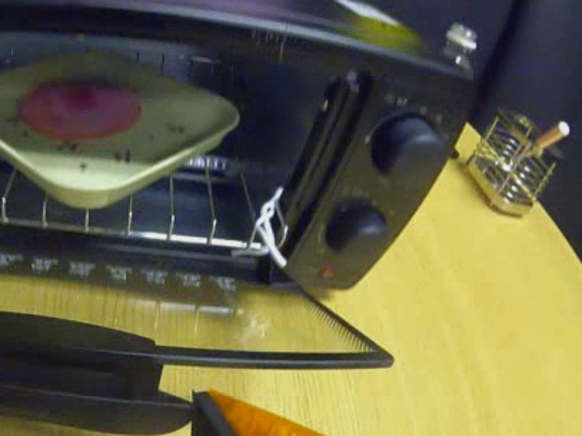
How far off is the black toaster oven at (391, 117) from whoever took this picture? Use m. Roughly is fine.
approx. 0.22 m
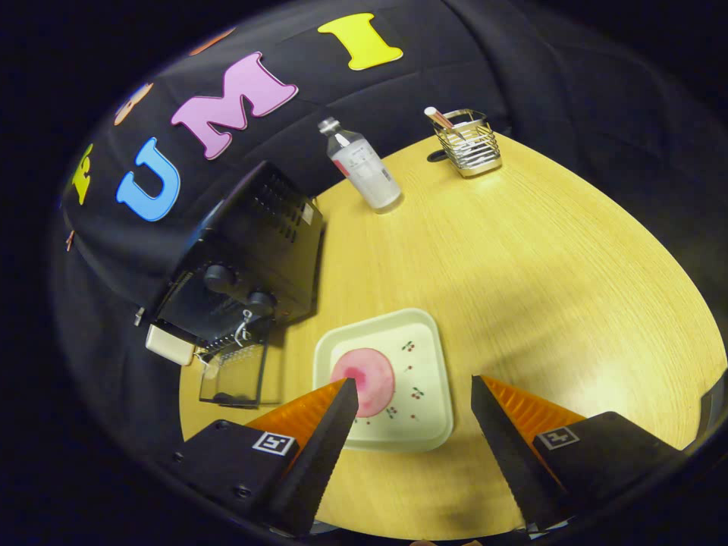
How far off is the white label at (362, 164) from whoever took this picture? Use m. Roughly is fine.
approx. 0.33 m
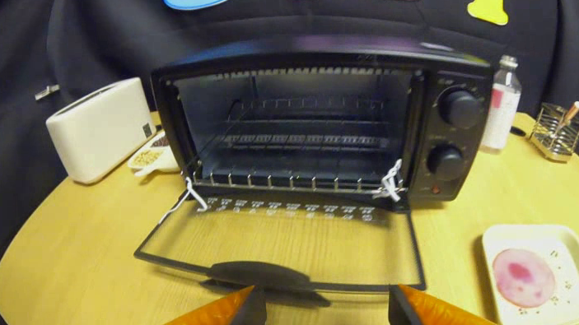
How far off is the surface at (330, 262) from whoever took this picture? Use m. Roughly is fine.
approx. 0.24 m
